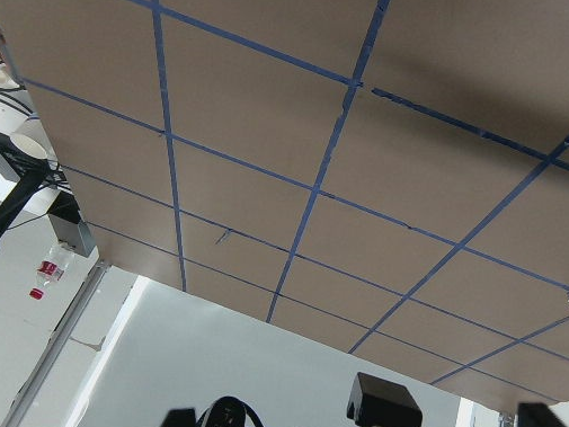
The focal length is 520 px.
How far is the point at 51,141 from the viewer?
96.4cm

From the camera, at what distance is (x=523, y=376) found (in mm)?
1155

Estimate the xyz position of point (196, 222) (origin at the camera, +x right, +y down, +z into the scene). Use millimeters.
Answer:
(-173, 18, 1042)

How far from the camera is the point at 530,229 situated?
0.70 m

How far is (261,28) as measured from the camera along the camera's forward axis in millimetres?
571

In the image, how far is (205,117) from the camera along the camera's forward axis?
74.2 cm

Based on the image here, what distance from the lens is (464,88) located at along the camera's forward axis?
54.1 centimetres

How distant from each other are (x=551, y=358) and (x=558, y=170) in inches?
23.61

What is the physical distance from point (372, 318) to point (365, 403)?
0.96 metres

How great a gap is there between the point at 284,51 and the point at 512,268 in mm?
492

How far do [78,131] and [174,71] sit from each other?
0.979ft

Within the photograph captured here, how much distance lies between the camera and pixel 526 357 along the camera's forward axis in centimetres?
106.0

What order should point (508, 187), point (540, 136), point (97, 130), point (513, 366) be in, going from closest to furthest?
point (540, 136) < point (508, 187) < point (97, 130) < point (513, 366)

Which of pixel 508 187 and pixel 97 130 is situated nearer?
pixel 508 187

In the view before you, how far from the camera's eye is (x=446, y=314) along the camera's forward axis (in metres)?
1.01

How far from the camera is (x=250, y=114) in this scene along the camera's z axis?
0.70 meters

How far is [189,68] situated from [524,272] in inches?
22.76

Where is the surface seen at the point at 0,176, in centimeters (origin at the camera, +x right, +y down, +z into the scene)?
(-70.9, -9.3, 135.1)

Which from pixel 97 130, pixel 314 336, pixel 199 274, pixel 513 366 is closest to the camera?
pixel 97 130

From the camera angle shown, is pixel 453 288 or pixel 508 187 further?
pixel 453 288

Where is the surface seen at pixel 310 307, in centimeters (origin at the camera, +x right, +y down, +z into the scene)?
(6.1, 22.1, 122.4)

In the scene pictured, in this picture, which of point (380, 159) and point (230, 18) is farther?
point (380, 159)

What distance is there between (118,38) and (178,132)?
0.17 m
